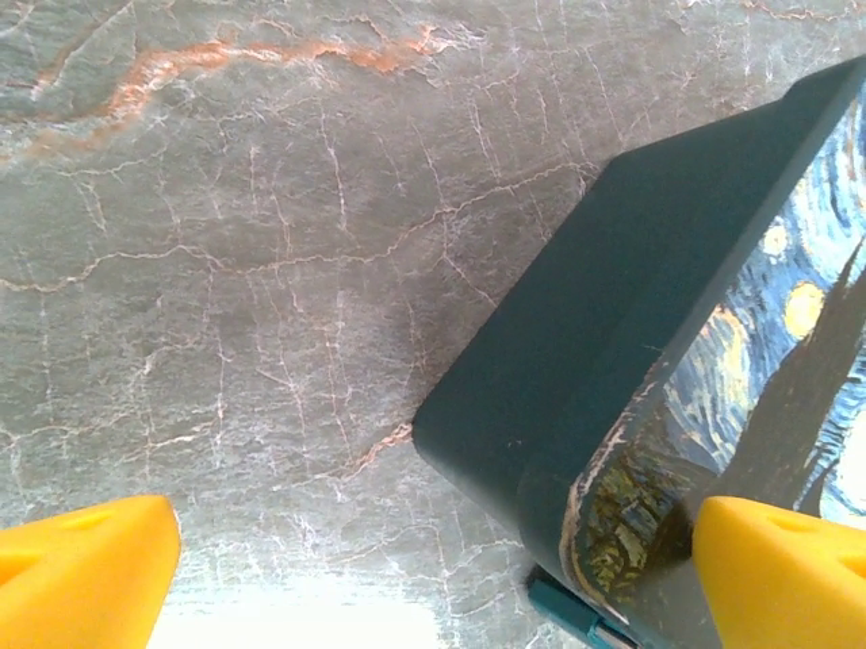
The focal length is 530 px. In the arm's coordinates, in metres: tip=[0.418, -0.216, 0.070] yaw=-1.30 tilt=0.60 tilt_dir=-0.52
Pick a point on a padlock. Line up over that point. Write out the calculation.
Padlock: at (562, 611)
Spot straight below the gripper: (345, 447)
Gap right in the image ≈ 0.064 m
Gap up in the image ≈ -0.057 m
Image right, in the arm's axes = (cos(yaw), sin(yaw)) = (cos(-1.30), sin(-1.30)) = (0.267, -0.964)
Image up, in the arm's axes = (-sin(yaw), cos(yaw)) = (0.964, 0.267)
Move = gap right × image right + gap up × image up = 0.064 × (0.267, -0.964) + (-0.057) × (0.964, 0.267) = (-0.038, -0.077) m
New position = tip + move = (0.418, -0.216) + (-0.038, -0.077) = (0.380, -0.293) m
Length of the move = √((-0.038)² + (-0.077)²) = 0.086 m
Lined up already (within 0.02 m)? 0.086 ≥ 0.02, so no
